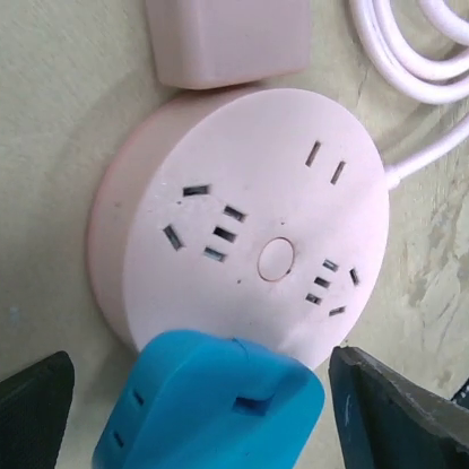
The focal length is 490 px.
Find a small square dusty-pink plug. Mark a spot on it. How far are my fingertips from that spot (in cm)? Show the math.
Where the fingertips would meet: at (208, 355), depth ≈ 14.8 cm
Small square dusty-pink plug: at (228, 40), depth ≈ 12.3 cm
Forward = object depth − fingertip depth = 12.3 − 14.8 = -2.5 cm
Right of the fingertips ≈ 0.6 cm
Down from the fingertips ≈ -8.4 cm
Total distance = √(forward² + right² + down²) = √((-2.5)² + 0.6² + (-8.4)²) = 8.8 cm
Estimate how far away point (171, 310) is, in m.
0.133
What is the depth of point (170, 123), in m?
0.129
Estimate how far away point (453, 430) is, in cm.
8.5
